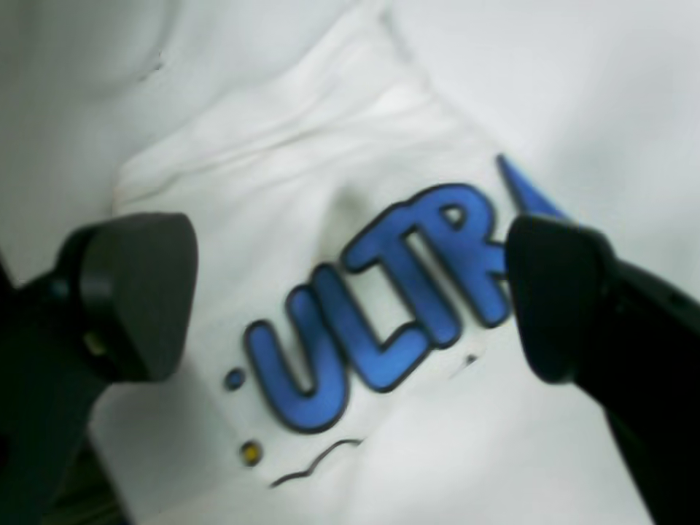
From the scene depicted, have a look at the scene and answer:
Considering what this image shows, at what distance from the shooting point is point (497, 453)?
9.16 inches

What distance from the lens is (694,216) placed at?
238 millimetres

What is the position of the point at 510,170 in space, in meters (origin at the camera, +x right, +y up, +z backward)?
(0.105, 0.060, -0.262)

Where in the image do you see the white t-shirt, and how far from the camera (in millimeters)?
(331, 240), 265 millimeters

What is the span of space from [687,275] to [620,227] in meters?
0.044

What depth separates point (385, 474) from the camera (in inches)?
9.39

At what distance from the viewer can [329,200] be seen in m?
0.268

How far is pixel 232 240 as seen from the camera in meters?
0.267

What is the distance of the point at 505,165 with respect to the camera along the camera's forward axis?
0.864 ft

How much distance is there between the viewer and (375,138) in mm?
278

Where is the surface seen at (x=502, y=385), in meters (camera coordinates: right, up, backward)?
(0.091, -0.073, -0.238)

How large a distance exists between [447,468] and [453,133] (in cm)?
21.3

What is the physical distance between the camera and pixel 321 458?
9.52 inches

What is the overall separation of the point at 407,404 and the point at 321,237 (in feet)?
0.389

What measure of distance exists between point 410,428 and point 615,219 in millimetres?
179
